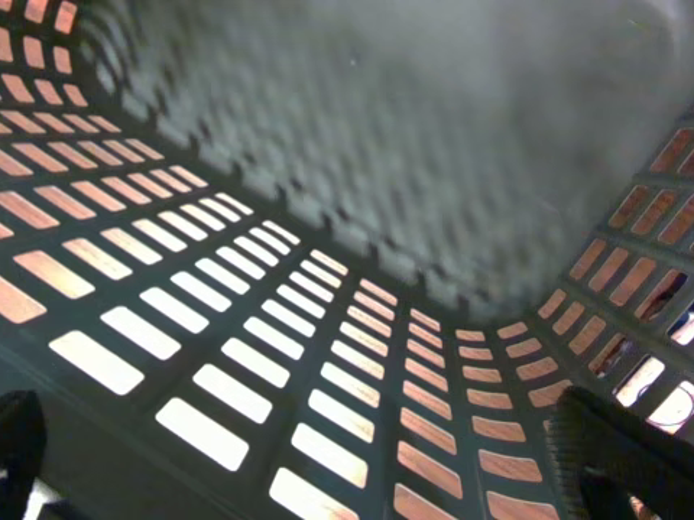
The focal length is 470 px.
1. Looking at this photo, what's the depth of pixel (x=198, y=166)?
31.9 centimetres.
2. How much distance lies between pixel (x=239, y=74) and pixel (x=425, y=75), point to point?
12.2 centimetres.
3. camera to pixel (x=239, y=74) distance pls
30.9 centimetres.
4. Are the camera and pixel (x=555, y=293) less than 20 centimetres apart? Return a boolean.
False
